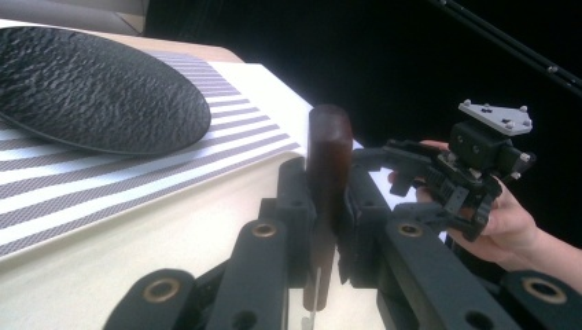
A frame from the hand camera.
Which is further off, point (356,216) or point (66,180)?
point (66,180)

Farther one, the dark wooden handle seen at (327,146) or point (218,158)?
point (218,158)

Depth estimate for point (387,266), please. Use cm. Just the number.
7.3

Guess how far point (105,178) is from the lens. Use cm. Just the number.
24.4

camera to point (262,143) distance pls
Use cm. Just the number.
41.1

